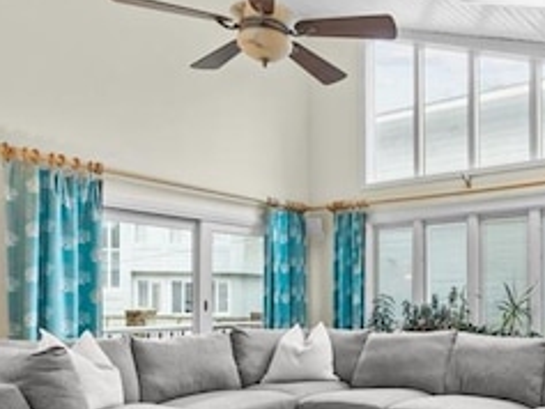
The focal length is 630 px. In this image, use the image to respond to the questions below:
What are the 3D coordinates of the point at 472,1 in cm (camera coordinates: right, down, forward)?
(139, -140, 437)

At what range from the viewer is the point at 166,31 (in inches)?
222

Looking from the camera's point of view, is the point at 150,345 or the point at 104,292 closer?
the point at 150,345

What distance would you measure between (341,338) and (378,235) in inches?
62.3

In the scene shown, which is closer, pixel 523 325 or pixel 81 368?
pixel 81 368

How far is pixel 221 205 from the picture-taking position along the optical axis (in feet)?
19.6

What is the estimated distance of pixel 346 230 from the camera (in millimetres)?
6160

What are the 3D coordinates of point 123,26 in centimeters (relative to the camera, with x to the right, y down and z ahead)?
(-99, -127, 539)

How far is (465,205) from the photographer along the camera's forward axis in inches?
212

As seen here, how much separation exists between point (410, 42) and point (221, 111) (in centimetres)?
183

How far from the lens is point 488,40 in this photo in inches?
209

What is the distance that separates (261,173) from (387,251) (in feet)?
4.51

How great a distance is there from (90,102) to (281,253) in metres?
2.05

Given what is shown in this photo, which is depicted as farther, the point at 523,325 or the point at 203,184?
the point at 203,184

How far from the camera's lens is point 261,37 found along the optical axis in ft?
10.4

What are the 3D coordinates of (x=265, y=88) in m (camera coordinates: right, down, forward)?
(0.01, -1.05, 6.35)

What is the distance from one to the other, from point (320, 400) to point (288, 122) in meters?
3.27

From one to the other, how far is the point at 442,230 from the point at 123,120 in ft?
8.89

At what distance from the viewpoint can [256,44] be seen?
10.5ft

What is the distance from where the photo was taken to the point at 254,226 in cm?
625

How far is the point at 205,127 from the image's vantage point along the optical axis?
5.83 metres

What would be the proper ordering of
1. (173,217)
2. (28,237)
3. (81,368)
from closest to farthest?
(81,368) → (28,237) → (173,217)

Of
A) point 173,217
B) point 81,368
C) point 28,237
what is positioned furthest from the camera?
point 173,217
